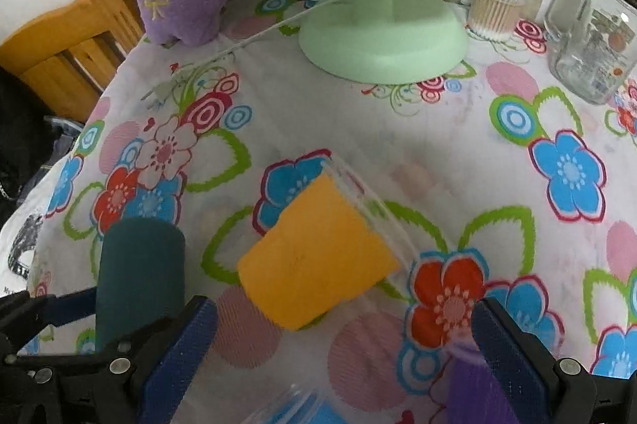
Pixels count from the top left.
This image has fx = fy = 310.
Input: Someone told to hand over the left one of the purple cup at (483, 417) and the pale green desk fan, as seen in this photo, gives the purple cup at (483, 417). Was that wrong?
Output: yes
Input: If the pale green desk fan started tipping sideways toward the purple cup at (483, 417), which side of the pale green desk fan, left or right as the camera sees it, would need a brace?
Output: right
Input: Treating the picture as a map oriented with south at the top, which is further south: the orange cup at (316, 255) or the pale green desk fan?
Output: the pale green desk fan
